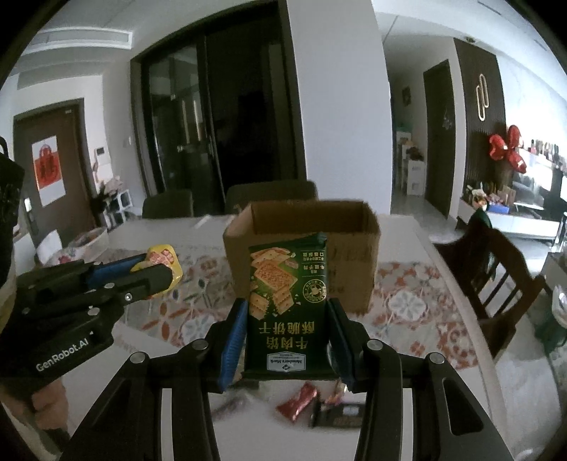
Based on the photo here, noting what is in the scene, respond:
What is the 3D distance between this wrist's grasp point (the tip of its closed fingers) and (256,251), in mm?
38

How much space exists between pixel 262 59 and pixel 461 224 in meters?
2.57

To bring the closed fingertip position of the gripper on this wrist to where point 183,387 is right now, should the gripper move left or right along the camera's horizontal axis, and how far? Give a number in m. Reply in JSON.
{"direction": "left", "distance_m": 0.033}

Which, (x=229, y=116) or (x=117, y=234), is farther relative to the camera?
(x=229, y=116)

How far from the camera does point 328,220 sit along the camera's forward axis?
16.72 inches

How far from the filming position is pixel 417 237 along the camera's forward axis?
547mm

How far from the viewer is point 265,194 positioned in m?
0.83

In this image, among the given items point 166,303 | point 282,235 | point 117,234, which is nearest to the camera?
point 282,235

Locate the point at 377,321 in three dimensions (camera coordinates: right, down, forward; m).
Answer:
(0.151, 0.129, 0.326)

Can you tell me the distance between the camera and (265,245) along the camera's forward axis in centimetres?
13.4

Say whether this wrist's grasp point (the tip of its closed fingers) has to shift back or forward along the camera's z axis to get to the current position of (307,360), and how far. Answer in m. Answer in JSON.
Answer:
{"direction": "back", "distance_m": 0.030}

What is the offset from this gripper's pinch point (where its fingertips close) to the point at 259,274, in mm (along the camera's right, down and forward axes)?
(-17, -19, -6)

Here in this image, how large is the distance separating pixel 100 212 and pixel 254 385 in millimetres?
2515

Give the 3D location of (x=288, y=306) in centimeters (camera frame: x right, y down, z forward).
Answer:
(0.1, 3.3, 11.2)

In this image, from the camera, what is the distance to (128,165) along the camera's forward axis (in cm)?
168.3

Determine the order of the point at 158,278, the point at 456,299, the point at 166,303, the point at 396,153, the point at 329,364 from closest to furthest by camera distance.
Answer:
the point at 329,364 < the point at 158,278 < the point at 456,299 < the point at 166,303 < the point at 396,153

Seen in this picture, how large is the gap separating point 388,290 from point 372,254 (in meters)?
0.15

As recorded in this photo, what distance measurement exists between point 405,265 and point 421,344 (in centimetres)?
21.5

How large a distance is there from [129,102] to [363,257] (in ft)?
7.77

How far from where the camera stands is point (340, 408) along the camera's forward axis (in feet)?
0.65

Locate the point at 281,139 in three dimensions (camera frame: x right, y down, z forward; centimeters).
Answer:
(-4.3, -78.0, 151.0)

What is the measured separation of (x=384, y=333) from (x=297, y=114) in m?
1.37

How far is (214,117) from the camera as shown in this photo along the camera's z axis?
148.8 centimetres

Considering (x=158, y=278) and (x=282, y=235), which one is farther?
(x=282, y=235)

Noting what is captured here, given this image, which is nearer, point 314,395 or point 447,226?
point 314,395

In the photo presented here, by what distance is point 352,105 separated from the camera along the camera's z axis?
115.1 centimetres

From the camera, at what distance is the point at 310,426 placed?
0.19 meters
